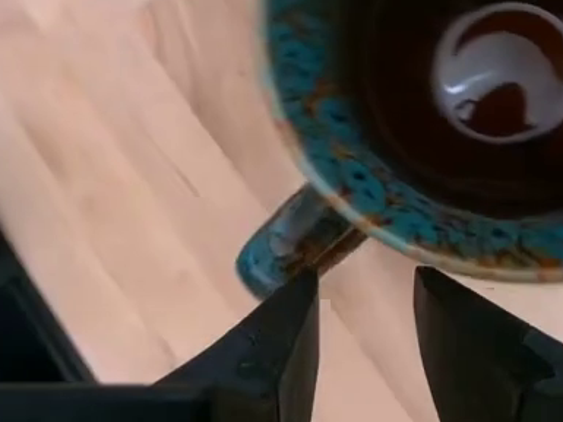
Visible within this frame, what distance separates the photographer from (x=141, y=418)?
37mm

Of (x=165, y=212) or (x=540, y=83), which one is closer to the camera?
(x=540, y=83)

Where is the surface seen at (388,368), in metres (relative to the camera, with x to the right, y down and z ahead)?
(0.047, 0.069, 0.206)

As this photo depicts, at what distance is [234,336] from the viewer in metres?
0.073

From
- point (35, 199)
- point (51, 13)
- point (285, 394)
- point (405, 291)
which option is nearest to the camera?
point (285, 394)

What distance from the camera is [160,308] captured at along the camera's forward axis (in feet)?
0.831

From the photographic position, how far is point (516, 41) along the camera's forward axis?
0.150 meters

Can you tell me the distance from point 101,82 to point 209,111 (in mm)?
65

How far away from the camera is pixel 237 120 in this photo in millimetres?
221

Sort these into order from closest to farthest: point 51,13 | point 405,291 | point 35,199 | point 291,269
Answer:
point 291,269, point 405,291, point 51,13, point 35,199

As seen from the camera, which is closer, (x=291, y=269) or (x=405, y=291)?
(x=291, y=269)

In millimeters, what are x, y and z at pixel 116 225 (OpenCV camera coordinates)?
(-85, 8, 258)

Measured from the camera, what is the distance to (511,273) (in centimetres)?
8.3

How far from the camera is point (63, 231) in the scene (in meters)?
0.274

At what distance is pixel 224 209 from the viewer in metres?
0.230

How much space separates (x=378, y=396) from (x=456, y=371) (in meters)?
0.142

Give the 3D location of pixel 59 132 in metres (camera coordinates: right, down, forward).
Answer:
(-0.118, -0.042, 0.266)

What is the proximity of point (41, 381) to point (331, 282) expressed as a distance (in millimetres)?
191

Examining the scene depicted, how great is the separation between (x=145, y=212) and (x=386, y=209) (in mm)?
182

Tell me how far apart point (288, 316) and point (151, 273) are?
0.186 m

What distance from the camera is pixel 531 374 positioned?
0.059 m

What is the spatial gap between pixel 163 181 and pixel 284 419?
0.192 m
